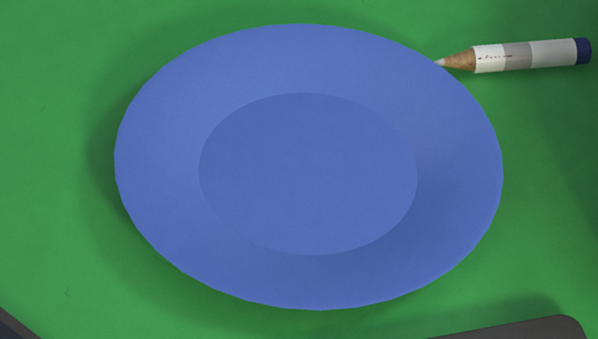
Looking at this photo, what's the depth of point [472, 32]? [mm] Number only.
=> 867
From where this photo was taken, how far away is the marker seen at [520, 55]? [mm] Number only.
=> 834
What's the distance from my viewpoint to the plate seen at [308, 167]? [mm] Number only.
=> 778
